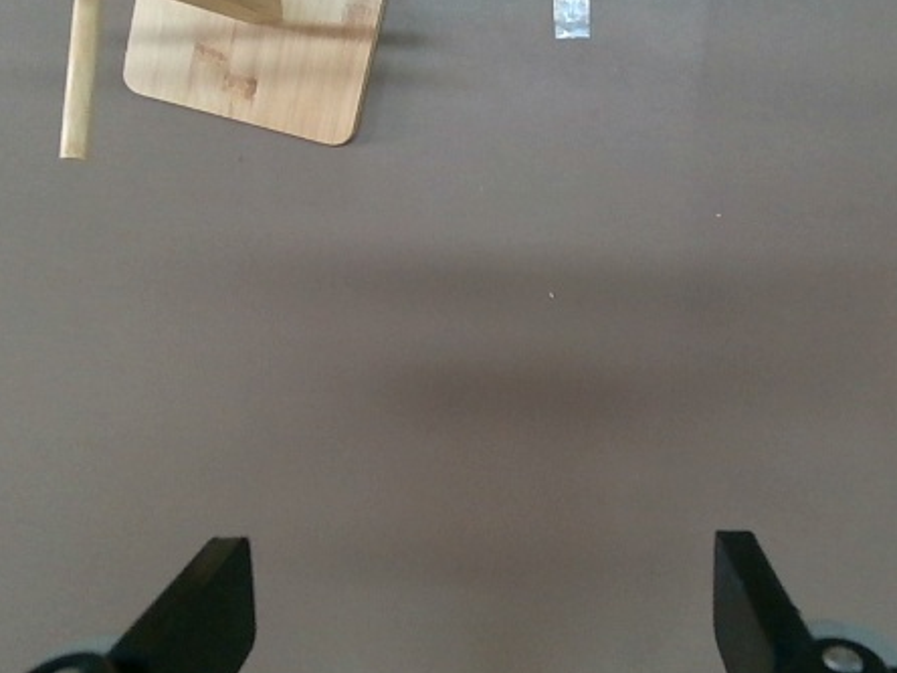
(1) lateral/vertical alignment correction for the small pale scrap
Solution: 31 millimeters right, 200 millimeters up
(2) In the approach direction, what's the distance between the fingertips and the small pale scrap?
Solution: ~389 millimeters
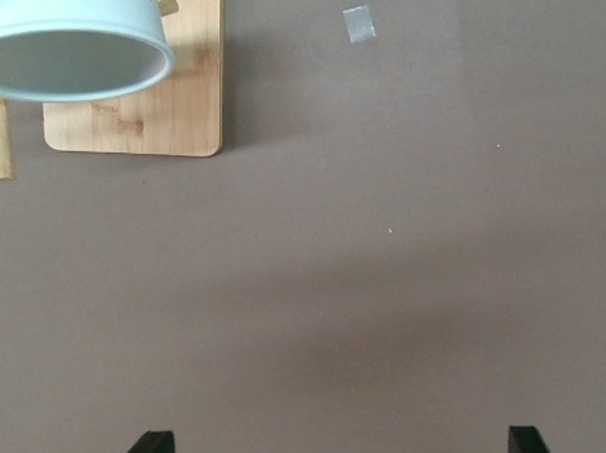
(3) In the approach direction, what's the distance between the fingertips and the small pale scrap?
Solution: ~376 millimeters
